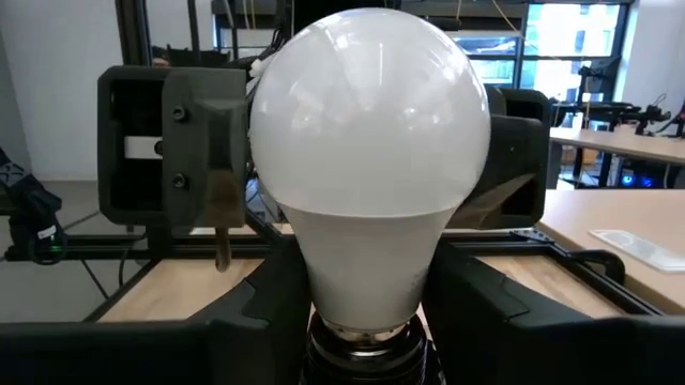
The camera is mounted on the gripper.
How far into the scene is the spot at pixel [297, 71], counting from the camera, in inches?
I'd estimate 2.9 inches.

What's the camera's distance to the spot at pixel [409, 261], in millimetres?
Maybe 79 millimetres.

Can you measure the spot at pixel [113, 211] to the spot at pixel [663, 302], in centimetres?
roughly 70.9 centimetres

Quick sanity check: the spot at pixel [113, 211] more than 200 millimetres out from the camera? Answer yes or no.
No

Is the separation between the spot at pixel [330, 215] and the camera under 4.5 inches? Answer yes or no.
Yes

